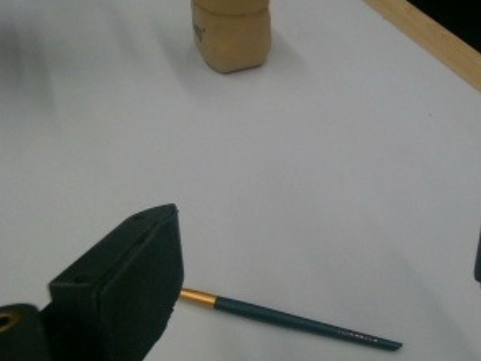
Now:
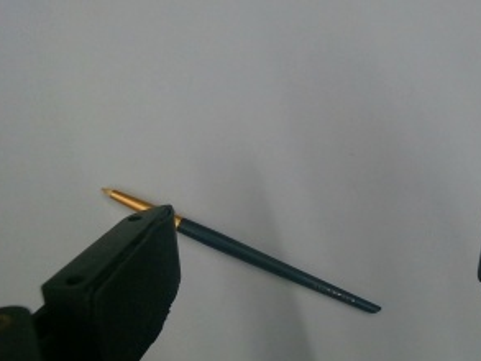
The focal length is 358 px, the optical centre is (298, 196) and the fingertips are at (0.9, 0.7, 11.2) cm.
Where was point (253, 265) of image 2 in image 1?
[280, 327]
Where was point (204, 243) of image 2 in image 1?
[238, 314]
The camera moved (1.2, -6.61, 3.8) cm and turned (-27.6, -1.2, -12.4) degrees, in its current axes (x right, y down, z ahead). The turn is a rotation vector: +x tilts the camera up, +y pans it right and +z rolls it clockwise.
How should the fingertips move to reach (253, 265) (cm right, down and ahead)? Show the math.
Same point in image 1: (280, 327)
Lens distortion: small
Corrected for the turn = (280, 327) rotated by (27.6, 1.2, 12.4) degrees = (280, 144)
Shift in y = 144 - 265 = -121 px
Pixels from centre = 144 - 196 = -52 px
Depth = (focal length * move down - pixels from centre * move ahead) / shift = (358 * (-6.61) - (-52) * 3.8) / (-121) = (-2366.38 - (-197.6)) / (-121) = -2168.78 / (-121) = 17.9 cm
Right of the camera = (x - centre x) * depth / focal length = (253 - 298) * 17.9 / 358 = -2.2 cm
Down from the camera = (y - centre y) * depth / focal length = (265 - 196) * 17.9 / 358 = 3.4 cm
Offset = (right, down, depth) - fingertips = (-2.2, 3.4, 17.9) - (0.9, 0.7, 11.2) = (-3.1, 2.7, 6.7) cm
Between the fingers? no
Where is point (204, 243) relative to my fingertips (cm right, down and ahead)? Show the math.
Same point in image 1: (238, 314)
Lens distortion: small
Corrected for the turn = (238, 314) rotated by (27.6, 1.2, 12.4) degrees = (243, 124)
Shift in y = 124 - 243 = -119 px
Pixels from centre = 124 - 196 = -72 px
Depth = (focal length * move down - pixels from centre * move ahead) / shift = (358 * (-6.61) - (-72) * 3.8) / (-119) = (-2366.38 - (-273.6)) / (-119) = -2092.78 / (-119) = 17.6 cm
Right of the camera = (x - centre x) * depth / focal length = (204 - 298) * 17.6 / 358 = -4.6 cm
Down from the camera = (y - centre y) * depth / focal length = (243 - 196) * 17.6 / 358 = 2.3 cm
Offset = (right, down, depth) - fingertips = (-4.6, 2.3, 17.6) - (0.9, 0.7, 11.2) = (-5.5, 1.6, 6.4) cm
Between the fingers? no
